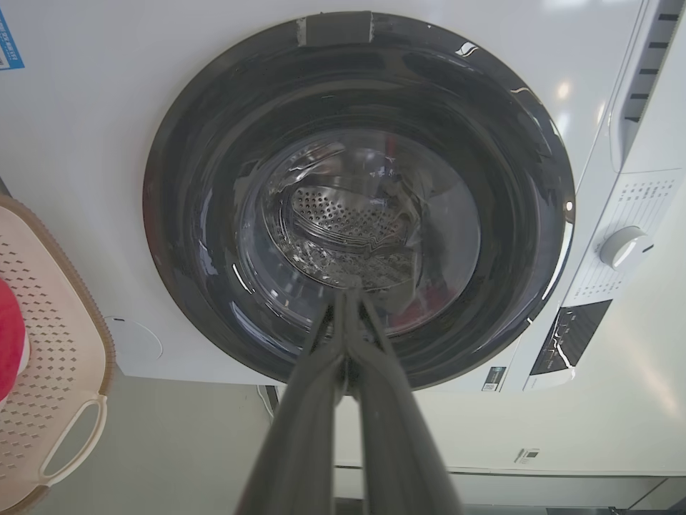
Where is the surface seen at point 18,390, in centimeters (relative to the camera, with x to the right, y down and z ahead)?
(-45.0, 18.5, 46.6)

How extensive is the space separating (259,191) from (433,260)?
25.1 centimetres

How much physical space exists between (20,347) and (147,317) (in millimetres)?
178

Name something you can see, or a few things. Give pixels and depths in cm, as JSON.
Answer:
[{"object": "basket", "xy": [61, 335], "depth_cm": 48.4}]

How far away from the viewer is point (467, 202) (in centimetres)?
41.8

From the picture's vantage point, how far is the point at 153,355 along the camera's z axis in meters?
0.659

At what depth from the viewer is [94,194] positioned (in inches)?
19.48

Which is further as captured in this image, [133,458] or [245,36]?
[133,458]

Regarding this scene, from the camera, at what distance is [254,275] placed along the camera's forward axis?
1.703 feet

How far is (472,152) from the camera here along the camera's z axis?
0.383m

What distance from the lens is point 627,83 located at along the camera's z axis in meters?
0.382

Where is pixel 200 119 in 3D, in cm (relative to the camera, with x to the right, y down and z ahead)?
(-15.5, -15.1, 38.8)

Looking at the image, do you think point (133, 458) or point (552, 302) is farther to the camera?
point (133, 458)

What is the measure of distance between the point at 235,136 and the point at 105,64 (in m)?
0.178

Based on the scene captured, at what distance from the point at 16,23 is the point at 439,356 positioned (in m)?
0.682

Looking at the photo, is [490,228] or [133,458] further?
[133,458]

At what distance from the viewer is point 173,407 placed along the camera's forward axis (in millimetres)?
941

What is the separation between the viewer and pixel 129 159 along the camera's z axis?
0.461m
